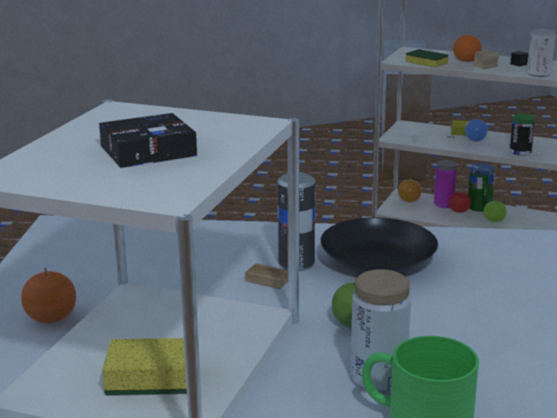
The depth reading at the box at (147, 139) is 0.937 meters.
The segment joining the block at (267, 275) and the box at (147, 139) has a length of 0.391 meters.
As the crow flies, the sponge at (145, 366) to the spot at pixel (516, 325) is 0.482 meters.
